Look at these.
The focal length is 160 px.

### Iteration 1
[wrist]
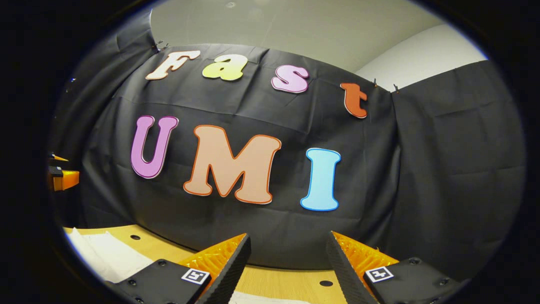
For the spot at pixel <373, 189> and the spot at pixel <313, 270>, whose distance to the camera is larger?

the spot at pixel <373, 189>

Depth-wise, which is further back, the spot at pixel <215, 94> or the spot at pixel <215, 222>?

the spot at pixel <215, 94>

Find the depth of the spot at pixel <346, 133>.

approximately 27.5 inches


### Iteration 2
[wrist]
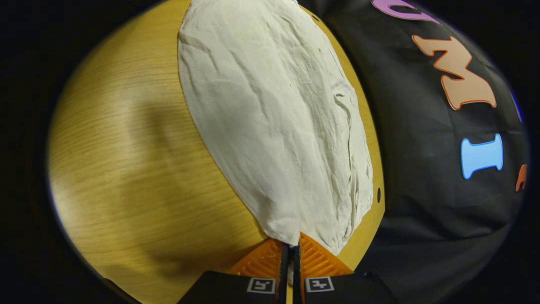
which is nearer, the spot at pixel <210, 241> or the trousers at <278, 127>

the spot at pixel <210, 241>

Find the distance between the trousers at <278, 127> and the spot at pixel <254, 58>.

approximately 3.1 inches

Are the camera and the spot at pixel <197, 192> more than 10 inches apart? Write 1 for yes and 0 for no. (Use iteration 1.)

1

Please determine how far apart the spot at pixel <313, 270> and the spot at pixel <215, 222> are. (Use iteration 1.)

approximately 19.7 inches

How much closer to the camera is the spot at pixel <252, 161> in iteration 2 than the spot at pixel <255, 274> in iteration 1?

13.3 inches

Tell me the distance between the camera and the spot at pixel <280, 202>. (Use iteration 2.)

approximately 4.5 inches

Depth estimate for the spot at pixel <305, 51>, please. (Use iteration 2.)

approximately 6.5 inches

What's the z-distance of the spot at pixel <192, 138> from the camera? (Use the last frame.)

approximately 3.7 inches

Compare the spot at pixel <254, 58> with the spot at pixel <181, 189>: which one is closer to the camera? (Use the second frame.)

the spot at pixel <181, 189>

